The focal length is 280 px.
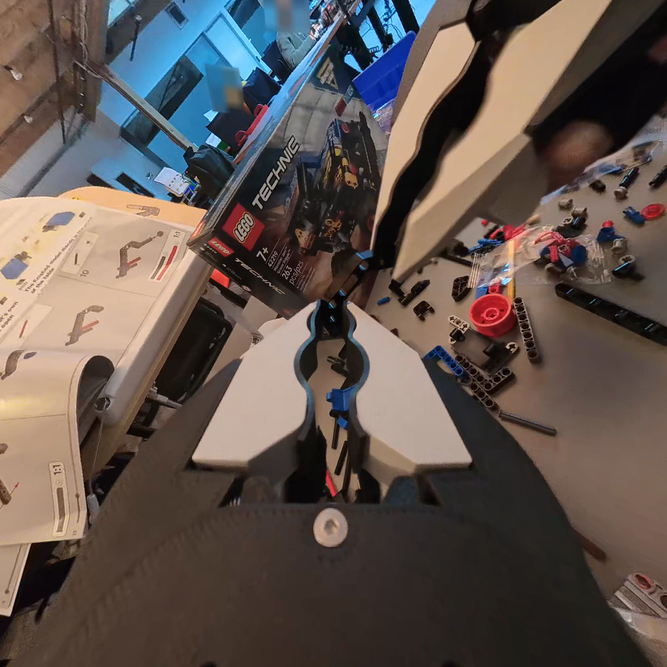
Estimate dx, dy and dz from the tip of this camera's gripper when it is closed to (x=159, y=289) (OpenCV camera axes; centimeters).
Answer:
(-18.9, -3.2, 15.1)

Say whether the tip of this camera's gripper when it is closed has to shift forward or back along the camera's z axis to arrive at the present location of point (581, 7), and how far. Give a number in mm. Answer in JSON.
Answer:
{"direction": "back", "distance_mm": 69}

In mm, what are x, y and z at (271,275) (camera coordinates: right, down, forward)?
(-59, -55, 266)

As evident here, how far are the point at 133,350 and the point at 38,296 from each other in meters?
0.138

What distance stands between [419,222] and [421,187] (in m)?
0.030

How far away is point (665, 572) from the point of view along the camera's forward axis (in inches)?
4.98

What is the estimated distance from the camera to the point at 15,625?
1.809 m

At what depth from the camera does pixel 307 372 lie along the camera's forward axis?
0.339 feet

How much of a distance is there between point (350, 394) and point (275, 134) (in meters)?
0.260

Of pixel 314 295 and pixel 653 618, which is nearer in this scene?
pixel 653 618

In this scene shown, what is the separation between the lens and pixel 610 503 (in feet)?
0.481

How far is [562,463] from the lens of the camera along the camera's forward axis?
0.544 feet

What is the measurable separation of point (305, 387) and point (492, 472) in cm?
5.2

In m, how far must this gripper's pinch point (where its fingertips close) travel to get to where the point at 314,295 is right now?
0.152

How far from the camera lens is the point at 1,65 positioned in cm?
374.8

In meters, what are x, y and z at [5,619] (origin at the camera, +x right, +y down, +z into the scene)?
(-1.420, 1.240, 1.213)

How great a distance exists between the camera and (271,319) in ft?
1.664

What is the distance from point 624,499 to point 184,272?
1.251 feet

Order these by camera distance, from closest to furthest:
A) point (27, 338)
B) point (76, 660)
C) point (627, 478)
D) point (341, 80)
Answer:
point (76, 660)
point (627, 478)
point (27, 338)
point (341, 80)

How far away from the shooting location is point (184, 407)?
7.7cm

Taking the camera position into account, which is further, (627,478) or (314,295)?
(314,295)

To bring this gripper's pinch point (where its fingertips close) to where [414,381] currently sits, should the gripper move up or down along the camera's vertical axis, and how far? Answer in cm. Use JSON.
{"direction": "down", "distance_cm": 3.0}

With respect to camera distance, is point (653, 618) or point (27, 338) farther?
point (27, 338)

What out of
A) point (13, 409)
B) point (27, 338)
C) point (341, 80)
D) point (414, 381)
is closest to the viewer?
point (414, 381)

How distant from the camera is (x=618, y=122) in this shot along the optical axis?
9.7 centimetres

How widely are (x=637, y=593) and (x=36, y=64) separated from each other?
295.61 inches

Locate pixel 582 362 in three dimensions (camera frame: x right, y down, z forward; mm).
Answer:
(163, 19, 183)
